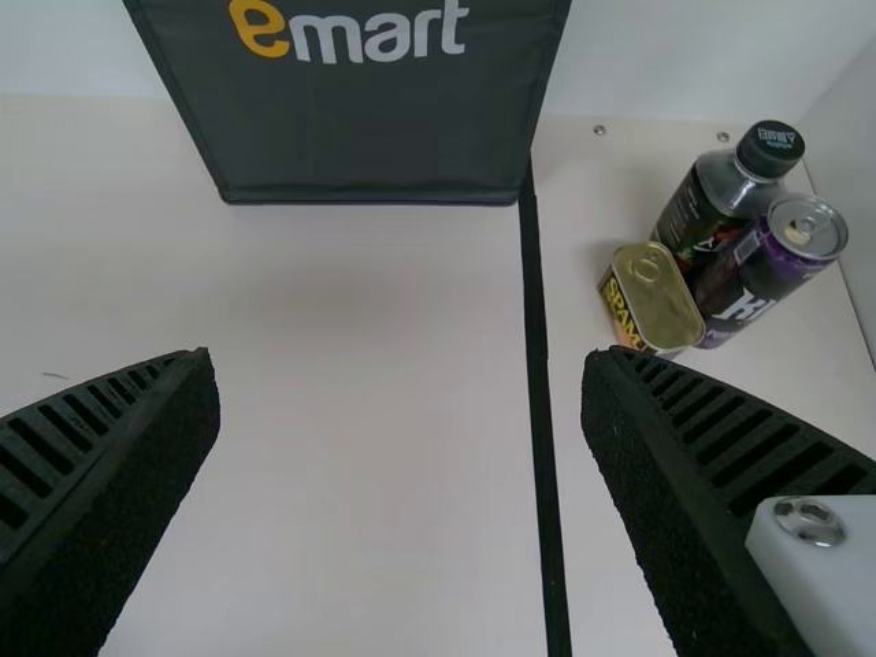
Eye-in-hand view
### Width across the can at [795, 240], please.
5.4 centimetres

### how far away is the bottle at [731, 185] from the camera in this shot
39.7 centimetres

